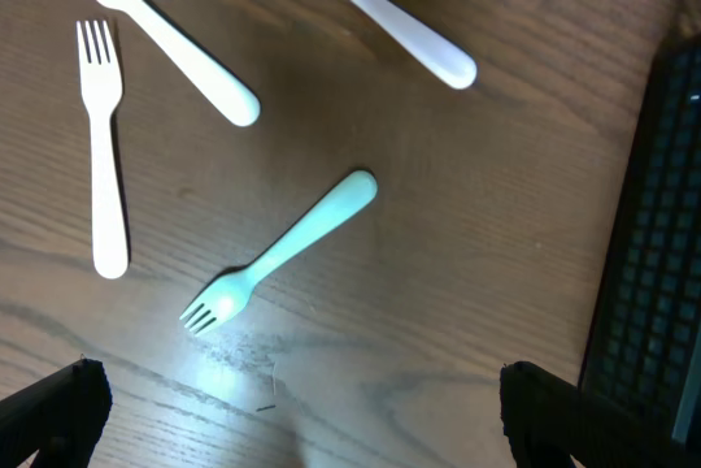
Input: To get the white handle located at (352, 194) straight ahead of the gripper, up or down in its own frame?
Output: Shift down.
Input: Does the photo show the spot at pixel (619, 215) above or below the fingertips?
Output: The spot at pixel (619, 215) appears above the fingertips in the photo.
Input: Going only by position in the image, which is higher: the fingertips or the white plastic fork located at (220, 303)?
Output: In the image, the white plastic fork located at (220, 303) appears higher than the fingertips.
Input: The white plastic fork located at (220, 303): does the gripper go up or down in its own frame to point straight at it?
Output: It's down in the gripper's frame.
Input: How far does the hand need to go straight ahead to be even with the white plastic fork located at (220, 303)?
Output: About 16 centimeters along the axis.
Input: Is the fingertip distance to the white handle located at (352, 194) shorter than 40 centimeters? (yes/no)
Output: yes
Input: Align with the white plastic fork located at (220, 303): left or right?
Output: Looks like left.
